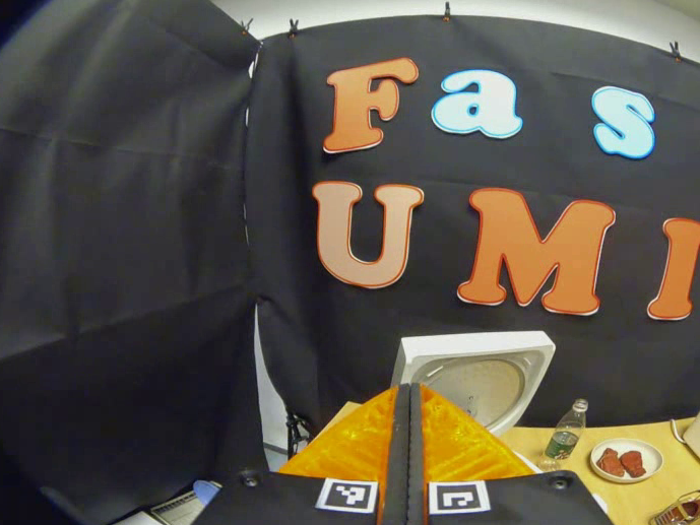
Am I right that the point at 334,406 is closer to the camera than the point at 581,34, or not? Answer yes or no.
no
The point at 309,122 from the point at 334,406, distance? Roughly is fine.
roughly 1047 millimeters
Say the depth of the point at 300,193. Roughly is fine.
roughly 929 millimeters
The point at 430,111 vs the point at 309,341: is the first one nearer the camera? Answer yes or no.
yes
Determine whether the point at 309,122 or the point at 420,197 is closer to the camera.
the point at 420,197
